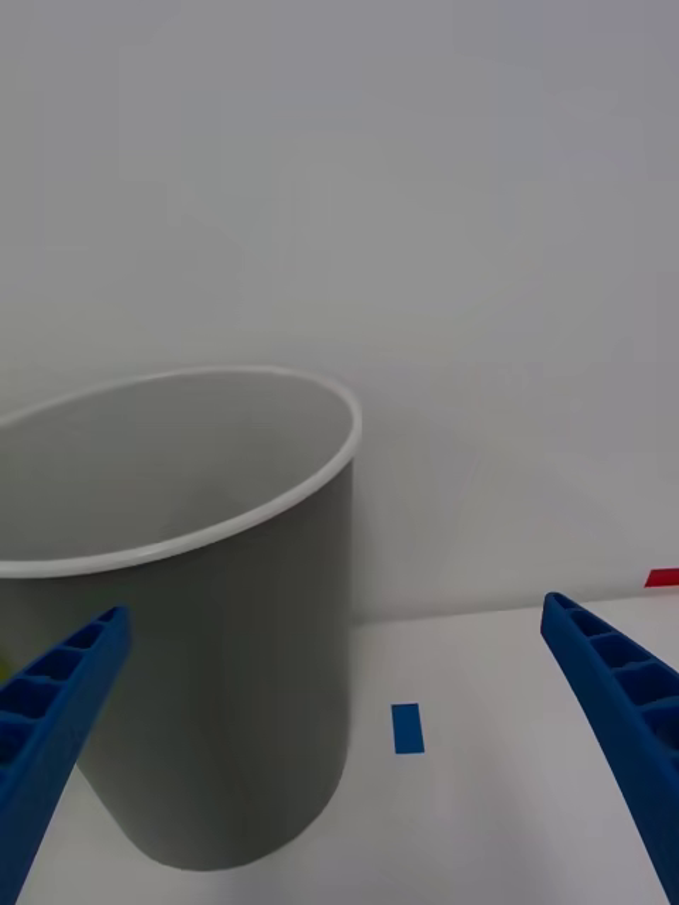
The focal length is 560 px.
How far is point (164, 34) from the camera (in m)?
0.28
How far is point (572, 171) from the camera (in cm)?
32.0
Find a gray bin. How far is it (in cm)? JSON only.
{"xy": [184, 638], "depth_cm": 20.9}
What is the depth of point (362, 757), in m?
0.35
